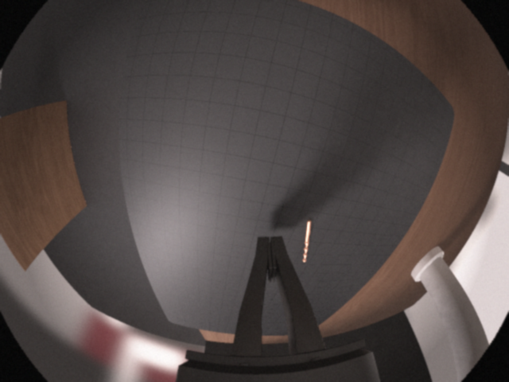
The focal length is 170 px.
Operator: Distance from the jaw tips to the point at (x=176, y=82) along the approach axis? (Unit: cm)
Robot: About 1.7 centimeters.
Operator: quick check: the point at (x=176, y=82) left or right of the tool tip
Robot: Left.
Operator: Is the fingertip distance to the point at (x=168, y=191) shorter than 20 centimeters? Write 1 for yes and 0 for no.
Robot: 1
